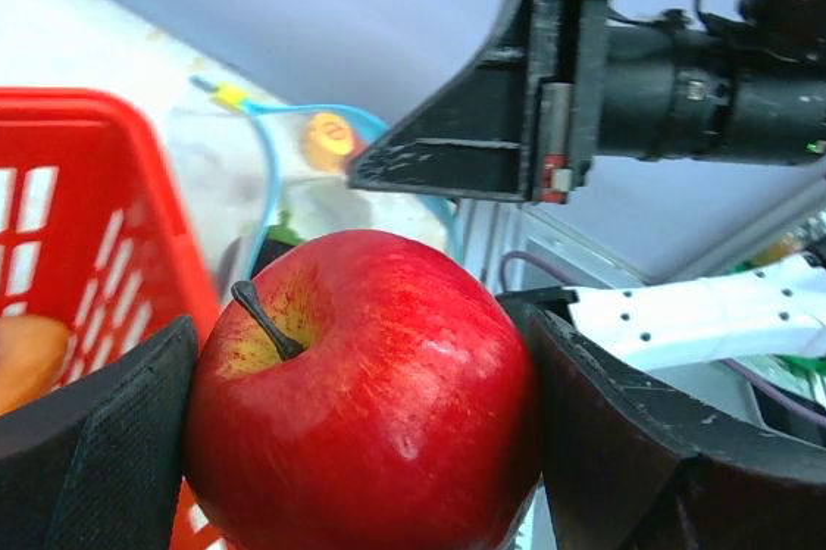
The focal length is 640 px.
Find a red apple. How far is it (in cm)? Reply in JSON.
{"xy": [368, 409], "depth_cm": 10.5}
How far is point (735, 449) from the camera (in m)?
0.073
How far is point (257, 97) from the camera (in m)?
0.672
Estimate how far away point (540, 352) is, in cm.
13.2
